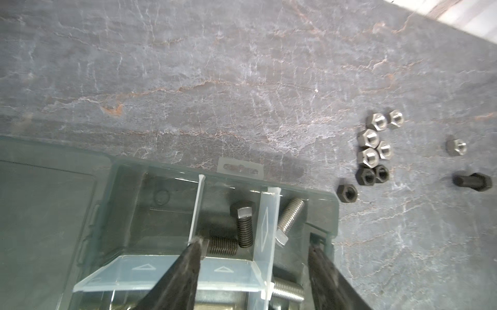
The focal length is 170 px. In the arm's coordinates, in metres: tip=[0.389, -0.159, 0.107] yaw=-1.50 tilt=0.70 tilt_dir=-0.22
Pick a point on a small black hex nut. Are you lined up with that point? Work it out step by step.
Small black hex nut: pixel (365, 176)
Going straight down, the gripper lands at: (231, 222)
Offset right in the image ≈ 0.177 m
Offset up in the image ≈ 0.049 m
Image right, in the arm's axes = (cos(yaw), sin(yaw)) = (cos(-1.50), sin(-1.50)) = (0.071, -0.997)
Image up, in the arm's axes = (-sin(yaw), cos(yaw)) = (0.997, 0.071)
Move = offset right × image right + offset up × image up = 0.177 × (0.071, -0.997) + 0.049 × (0.997, 0.071) = (0.061, -0.173) m
Goal = tip + move = (0.389, -0.159) + (0.061, -0.173) = (0.450, -0.332) m
Distance to move = √(0.061² + (-0.173)²) = 0.183 m
Lined up (within 0.02 m)? 0.183 ≥ 0.02, so no
